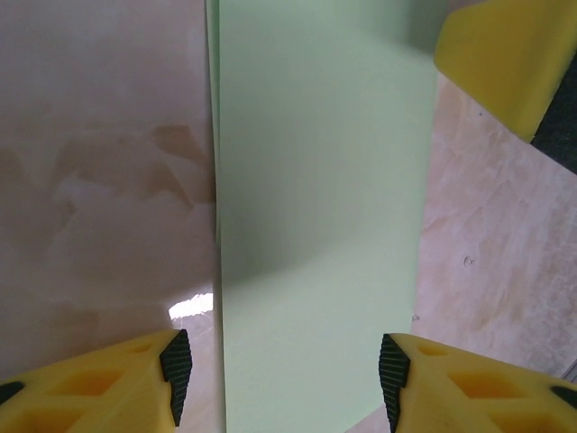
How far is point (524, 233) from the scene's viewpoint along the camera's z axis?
0.795 feet

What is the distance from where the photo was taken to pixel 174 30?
0.079m

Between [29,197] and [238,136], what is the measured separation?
0.049 m

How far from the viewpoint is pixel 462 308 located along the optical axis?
0.208 metres

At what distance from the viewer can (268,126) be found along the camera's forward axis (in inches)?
3.92

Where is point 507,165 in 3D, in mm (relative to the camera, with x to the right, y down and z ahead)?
(129, -31, 202)

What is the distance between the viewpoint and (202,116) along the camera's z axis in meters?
0.088

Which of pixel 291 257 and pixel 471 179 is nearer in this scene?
pixel 291 257

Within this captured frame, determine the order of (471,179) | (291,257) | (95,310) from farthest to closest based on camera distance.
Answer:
(471,179)
(291,257)
(95,310)

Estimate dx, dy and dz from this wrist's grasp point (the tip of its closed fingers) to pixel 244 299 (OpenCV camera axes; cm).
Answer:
(-1.2, -1.0, 1.5)

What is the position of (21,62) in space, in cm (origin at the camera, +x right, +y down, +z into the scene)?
(-4.8, -2.9, 6.5)

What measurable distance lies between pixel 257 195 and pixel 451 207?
0.374 feet

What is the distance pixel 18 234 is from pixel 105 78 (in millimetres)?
36

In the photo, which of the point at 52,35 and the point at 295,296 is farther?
the point at 295,296

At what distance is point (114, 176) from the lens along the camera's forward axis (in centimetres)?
7.8

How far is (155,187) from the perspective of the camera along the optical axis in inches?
3.33

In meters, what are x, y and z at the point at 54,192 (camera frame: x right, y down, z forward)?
(-0.047, -0.006, 0.072)

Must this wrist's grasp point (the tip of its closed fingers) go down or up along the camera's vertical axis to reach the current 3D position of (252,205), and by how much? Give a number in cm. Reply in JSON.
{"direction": "up", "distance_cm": 3.8}

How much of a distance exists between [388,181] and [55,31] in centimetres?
11.2

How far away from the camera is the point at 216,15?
8.4 centimetres

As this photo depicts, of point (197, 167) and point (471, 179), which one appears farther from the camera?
point (471, 179)

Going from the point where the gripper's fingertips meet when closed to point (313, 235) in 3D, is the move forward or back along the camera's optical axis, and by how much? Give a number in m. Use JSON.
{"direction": "forward", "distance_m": 0.026}

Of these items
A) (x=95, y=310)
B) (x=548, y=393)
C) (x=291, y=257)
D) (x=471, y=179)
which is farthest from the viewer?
(x=471, y=179)

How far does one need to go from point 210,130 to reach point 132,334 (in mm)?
55

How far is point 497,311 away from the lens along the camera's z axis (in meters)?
0.246

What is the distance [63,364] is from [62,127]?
48 mm

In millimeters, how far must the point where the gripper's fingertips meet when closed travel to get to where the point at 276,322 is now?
25
